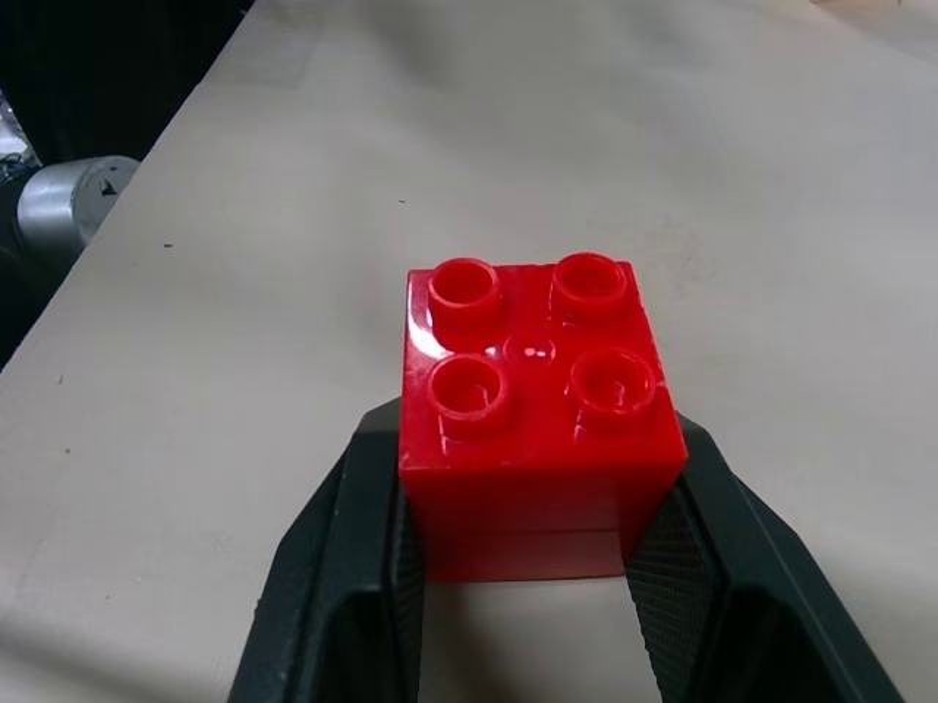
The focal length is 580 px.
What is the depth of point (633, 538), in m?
0.08
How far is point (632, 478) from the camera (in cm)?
6.5
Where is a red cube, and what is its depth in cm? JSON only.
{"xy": [543, 454], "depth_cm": 6.4}
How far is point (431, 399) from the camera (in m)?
0.07
